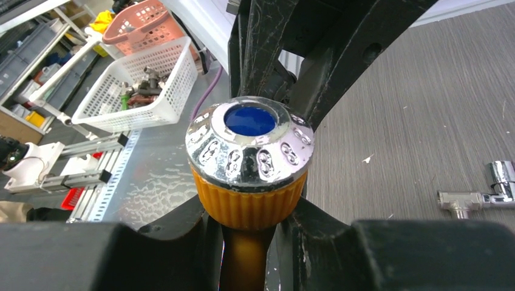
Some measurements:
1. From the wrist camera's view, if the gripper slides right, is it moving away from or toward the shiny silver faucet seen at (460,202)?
Toward.
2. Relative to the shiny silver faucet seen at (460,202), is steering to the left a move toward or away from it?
Away from.
